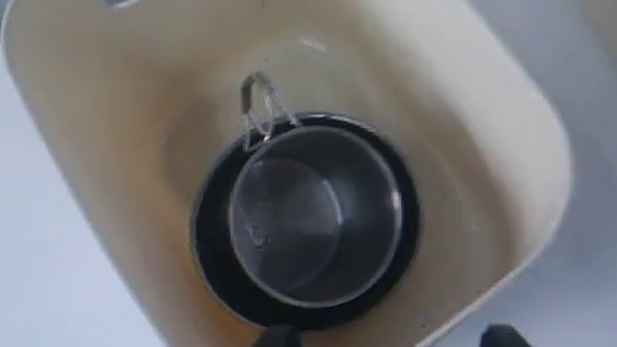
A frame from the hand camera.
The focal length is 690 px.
the circle bin vs the steel mug nearer ... The circle bin.
the steel bowl width across ... 12.4 cm.
the steel mug located at (314, 215) ↔ the circle bin located at (530, 153) distance ... 15.7 cm.
